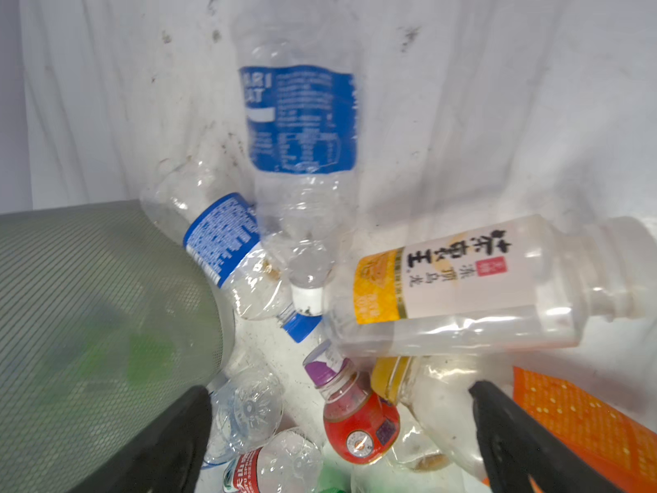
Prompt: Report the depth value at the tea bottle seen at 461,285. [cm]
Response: 13.1 cm from the camera.

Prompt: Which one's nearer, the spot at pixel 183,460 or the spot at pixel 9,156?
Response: The spot at pixel 183,460 is the nearer one.

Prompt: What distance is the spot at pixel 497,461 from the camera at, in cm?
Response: About 8.0 cm from the camera.

